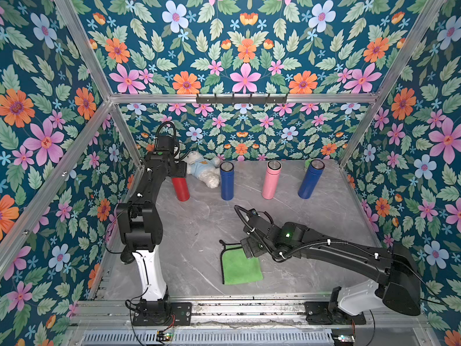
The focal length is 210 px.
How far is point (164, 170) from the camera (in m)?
0.67
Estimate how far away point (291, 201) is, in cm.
106.4
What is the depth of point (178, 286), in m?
0.82
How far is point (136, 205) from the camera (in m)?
0.55
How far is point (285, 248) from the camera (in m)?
0.53
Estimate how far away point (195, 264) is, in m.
0.87
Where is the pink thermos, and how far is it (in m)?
(271, 179), 0.965 m
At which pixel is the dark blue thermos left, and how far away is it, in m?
(227, 173), 0.918 m
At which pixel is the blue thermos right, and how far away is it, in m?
(311, 178), 0.967 m
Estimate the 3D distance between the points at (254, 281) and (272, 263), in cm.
10.6
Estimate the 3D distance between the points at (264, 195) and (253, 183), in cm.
10.0
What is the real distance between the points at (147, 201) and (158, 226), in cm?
7.6
